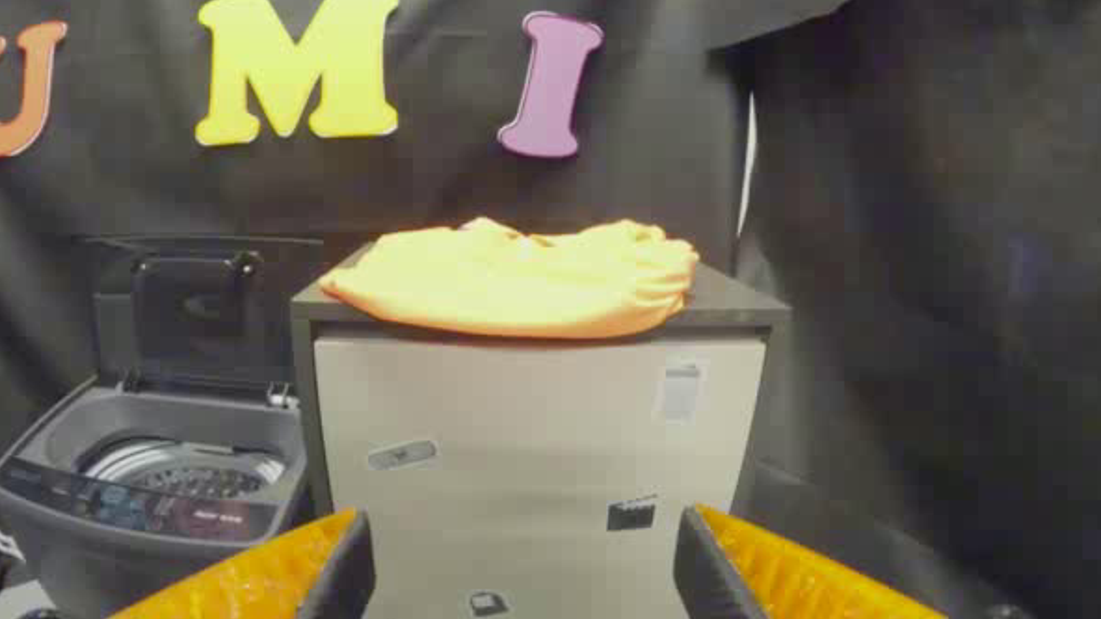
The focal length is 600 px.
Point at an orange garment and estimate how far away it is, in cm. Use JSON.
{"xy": [480, 279], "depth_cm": 46.1}
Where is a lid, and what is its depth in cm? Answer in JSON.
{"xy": [190, 289], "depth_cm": 68.0}
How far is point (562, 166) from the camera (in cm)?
103.8
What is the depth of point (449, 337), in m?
0.412
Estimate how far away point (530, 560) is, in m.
0.447
